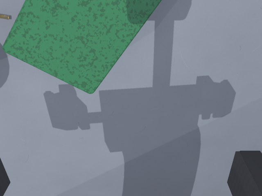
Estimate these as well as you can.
Looking at this photo, what's the depth of pixel [99, 24]? -> 15.0 cm
Can you tell how far pixel [237, 53] is from the camera? -> 22.2 cm
Give me the direct distance from pixel [99, 24] to the sponge at [76, 36]. -> 1.7 cm
